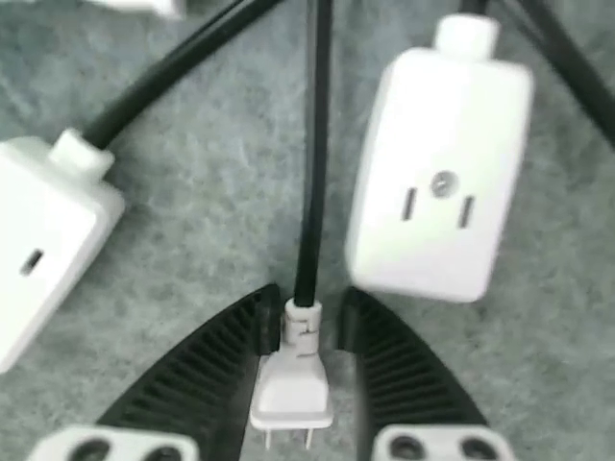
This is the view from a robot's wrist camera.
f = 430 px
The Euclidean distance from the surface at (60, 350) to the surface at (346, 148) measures 0.100 m.
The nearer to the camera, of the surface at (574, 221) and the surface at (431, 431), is the surface at (431, 431).
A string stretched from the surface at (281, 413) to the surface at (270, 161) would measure 0.067 m.
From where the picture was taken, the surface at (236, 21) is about 0.095 m away.
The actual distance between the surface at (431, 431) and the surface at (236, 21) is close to 0.091 m.
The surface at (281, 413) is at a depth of 0.117 m.
